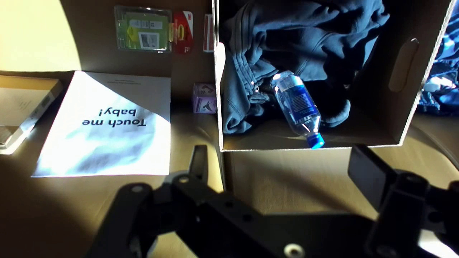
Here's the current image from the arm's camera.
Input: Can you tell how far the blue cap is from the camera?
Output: approximately 54.1 centimetres
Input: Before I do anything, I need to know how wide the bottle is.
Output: approximately 6.6 centimetres
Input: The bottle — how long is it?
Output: approximately 18.4 centimetres
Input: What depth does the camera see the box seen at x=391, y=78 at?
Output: approximately 54.7 centimetres
